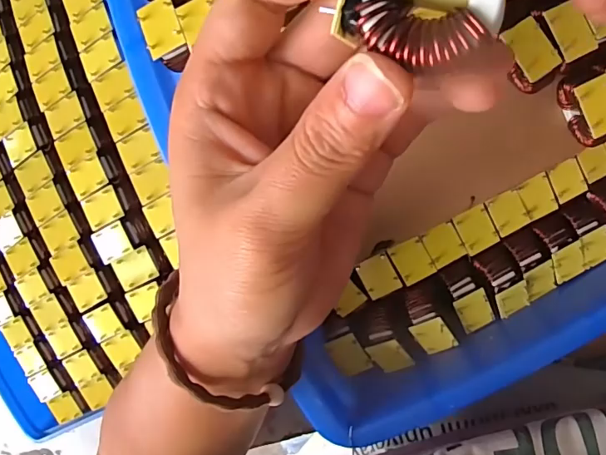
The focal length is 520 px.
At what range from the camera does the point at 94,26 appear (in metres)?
0.258

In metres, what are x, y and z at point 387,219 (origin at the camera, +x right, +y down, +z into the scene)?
(0.040, -0.004, 0.241)

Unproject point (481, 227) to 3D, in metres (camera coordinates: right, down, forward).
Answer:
(0.091, 0.001, 0.255)

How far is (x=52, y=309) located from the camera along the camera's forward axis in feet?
0.968

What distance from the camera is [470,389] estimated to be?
0.233 metres

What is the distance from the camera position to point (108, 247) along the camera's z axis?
0.281 m

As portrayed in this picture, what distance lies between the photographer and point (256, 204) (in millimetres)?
127

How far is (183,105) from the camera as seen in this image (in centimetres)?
14.0

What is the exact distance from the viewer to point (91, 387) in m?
0.300

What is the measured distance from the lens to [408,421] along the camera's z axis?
237mm

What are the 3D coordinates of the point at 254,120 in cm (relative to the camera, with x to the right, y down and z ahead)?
(-1.4, -2.9, 14.1)

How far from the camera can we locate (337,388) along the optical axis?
0.259 meters
